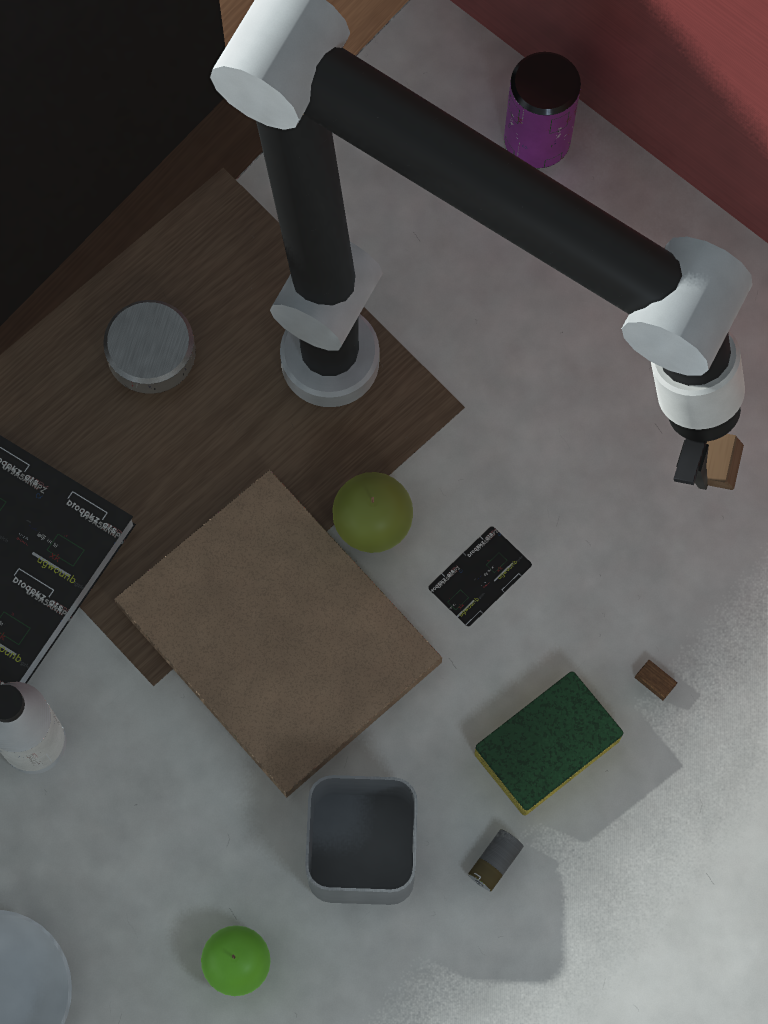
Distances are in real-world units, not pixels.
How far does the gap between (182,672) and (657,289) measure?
2.061 feet

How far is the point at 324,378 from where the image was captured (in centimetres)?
213.6

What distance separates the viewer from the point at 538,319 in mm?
2194

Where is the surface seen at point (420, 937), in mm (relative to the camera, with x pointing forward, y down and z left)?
(2021, 378, -32)

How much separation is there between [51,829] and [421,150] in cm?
76.1

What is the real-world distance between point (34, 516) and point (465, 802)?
0.475m

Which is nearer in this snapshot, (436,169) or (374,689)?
(436,169)

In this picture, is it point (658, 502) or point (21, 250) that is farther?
point (21, 250)

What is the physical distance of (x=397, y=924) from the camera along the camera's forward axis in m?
2.024

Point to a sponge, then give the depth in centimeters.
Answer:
[548,743], 203.8 centimeters

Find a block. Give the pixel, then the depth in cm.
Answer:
[656, 680], 207.5 cm

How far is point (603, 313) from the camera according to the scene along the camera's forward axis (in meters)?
2.196

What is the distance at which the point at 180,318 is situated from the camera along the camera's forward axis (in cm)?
215.3

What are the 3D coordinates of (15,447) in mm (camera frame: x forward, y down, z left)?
(2124, -60, 344)

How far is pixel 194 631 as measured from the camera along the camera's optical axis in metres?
2.076

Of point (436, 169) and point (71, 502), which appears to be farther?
point (71, 502)

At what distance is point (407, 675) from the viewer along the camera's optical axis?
2.065m

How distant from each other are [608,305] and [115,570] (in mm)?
537

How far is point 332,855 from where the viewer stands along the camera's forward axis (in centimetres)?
203.9
